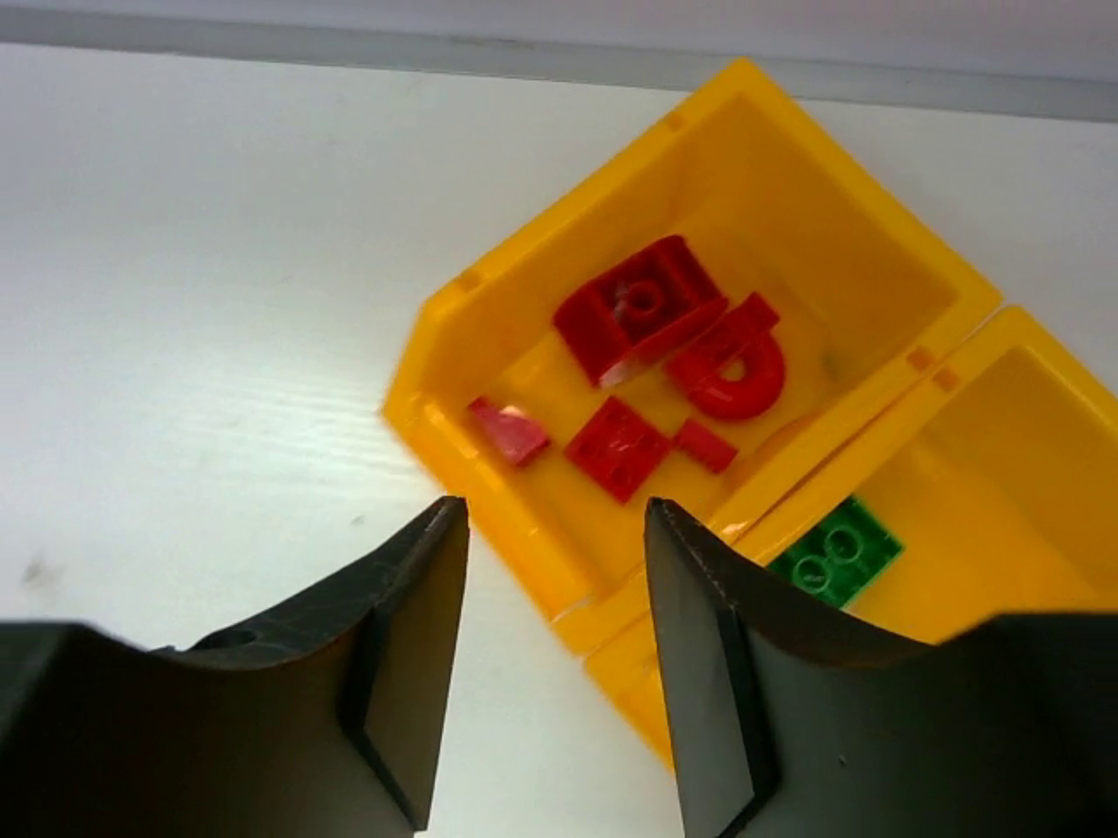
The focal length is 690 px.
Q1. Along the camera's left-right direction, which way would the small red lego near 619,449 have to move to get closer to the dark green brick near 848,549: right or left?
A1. Right.

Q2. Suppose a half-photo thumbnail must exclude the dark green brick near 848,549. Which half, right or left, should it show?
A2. Left.

